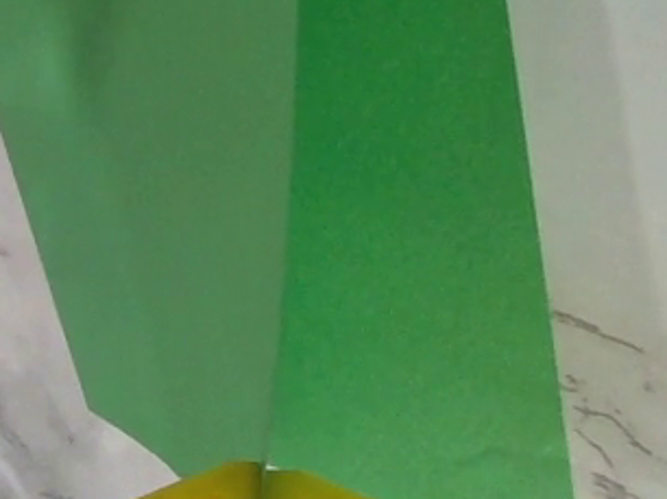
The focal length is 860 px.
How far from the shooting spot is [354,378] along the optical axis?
0.385 ft

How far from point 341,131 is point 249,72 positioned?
0.016 metres

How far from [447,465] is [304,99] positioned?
0.165 feet

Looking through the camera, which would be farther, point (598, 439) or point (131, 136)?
point (131, 136)

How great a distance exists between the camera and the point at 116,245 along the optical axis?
5.64 inches

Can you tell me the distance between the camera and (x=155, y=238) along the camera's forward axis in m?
0.135

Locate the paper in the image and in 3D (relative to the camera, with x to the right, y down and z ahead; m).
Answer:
[399, 86], at (0.007, -0.018, 0.092)

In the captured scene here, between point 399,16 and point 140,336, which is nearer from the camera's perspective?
point 399,16

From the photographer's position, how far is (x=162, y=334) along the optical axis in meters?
0.146

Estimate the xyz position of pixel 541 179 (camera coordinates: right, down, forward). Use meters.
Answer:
(0.021, -0.007, 0.088)

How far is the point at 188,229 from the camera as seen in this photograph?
0.423 feet

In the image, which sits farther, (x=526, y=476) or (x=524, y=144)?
(x=526, y=476)

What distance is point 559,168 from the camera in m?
0.086

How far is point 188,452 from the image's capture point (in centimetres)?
15.8

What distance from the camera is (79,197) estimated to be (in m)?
0.145

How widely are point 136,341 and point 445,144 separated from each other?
0.081 metres

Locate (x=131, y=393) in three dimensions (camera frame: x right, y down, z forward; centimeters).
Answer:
(-3.8, 2.7, 16.2)
